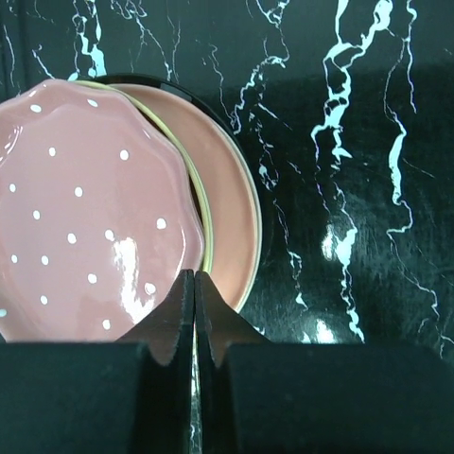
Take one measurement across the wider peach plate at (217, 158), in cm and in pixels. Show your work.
Actual size ≈ 13.8 cm
Edges: (160, 89), (256, 273)
Size in the image = √((256 − 160)² + (273 − 89)²) = 208 px
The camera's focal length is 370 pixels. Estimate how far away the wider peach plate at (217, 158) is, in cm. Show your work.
Distance = focal length × actual size / size in the image = 370 × 13.8 / 208 = 24.5 cm
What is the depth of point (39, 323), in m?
0.27
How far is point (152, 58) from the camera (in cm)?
29.8
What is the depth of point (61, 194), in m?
0.25
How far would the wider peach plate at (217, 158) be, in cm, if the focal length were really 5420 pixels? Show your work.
Distance = focal length × actual size / size in the image = 5420 × 13.8 / 208 = 359.6 cm
